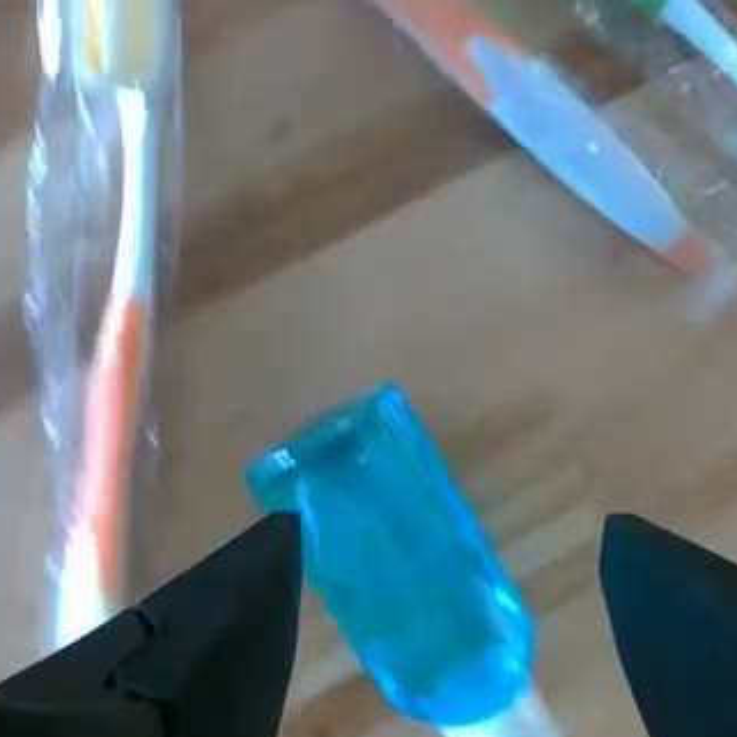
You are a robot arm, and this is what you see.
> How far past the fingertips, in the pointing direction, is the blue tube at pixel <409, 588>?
34 millimetres ahead.
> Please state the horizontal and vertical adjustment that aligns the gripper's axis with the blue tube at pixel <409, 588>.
You'd move 4 millimetres to the left and 29 millimetres down.
